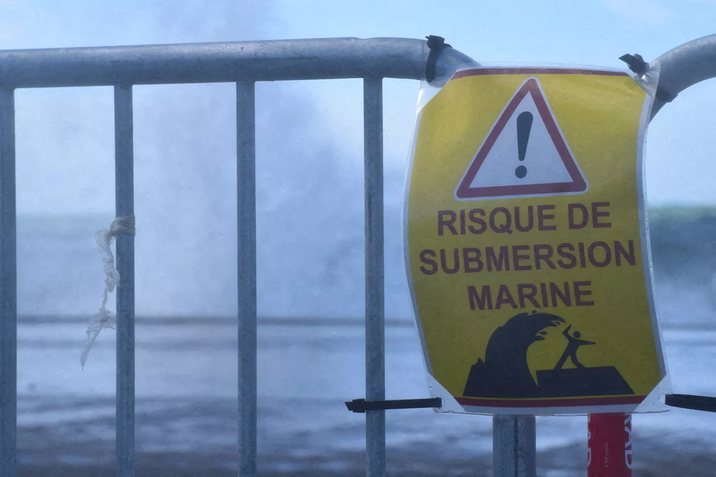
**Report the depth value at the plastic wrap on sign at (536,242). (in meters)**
1.260 m

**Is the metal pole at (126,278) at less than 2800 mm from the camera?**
Yep

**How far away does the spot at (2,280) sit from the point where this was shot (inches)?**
56.3 in

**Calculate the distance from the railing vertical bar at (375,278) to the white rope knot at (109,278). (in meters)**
0.328 m

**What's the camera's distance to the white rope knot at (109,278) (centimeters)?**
139.1 cm

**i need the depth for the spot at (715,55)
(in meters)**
1.280 m

